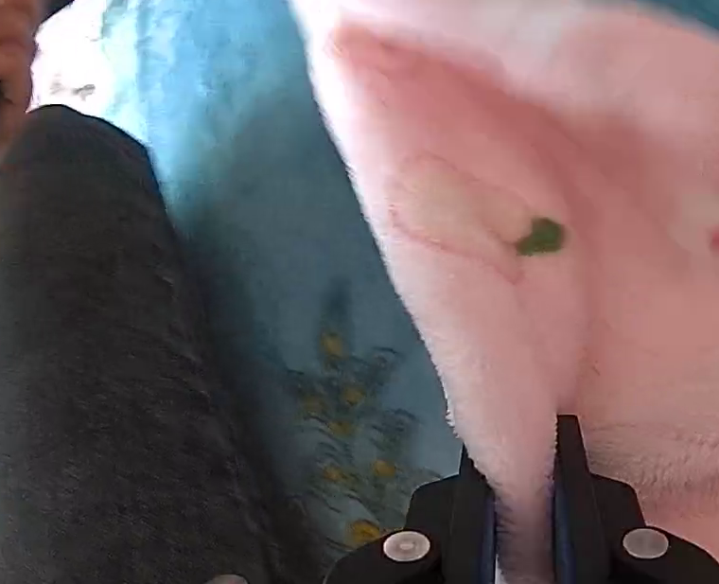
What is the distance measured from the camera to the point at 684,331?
121 millimetres

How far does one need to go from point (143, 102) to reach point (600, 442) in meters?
0.416

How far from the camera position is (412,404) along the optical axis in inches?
8.38

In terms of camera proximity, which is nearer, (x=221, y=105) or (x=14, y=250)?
(x=14, y=250)

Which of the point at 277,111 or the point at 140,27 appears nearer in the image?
the point at 277,111

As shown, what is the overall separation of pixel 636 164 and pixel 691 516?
91mm

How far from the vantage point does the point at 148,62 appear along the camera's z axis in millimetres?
430

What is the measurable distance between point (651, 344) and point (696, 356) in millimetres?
11

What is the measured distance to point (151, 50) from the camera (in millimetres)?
430

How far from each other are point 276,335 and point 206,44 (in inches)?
9.02

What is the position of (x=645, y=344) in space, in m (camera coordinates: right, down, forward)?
(0.066, 0.013, 0.123)

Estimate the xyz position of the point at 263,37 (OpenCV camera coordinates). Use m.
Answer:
(-0.065, -0.151, 0.328)

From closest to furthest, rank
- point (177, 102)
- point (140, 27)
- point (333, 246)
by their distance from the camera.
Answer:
point (333, 246)
point (177, 102)
point (140, 27)

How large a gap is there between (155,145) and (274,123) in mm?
135

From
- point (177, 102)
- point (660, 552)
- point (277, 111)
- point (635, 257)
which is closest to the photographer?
point (660, 552)

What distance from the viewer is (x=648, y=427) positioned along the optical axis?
11.6 cm

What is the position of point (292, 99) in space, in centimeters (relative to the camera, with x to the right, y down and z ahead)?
(-3.8, -9.9, 29.3)

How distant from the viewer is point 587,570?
66 millimetres

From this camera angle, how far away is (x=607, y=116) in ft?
0.457

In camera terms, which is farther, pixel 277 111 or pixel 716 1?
pixel 277 111

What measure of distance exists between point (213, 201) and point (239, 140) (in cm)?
3.7

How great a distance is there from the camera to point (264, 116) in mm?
306

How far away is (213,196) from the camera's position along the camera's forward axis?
1.063 feet
